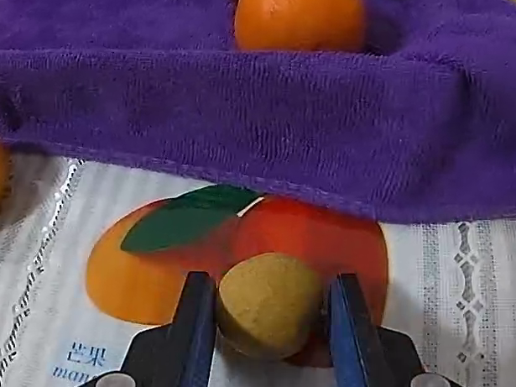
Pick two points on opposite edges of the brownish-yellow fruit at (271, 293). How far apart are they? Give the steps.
Actual size ≈ 2.4 cm
Endpoints: (271, 253), (271, 360)
Apparent size = 360 - 253 = 107 px
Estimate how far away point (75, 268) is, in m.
0.139
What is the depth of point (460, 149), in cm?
13.2
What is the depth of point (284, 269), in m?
0.111
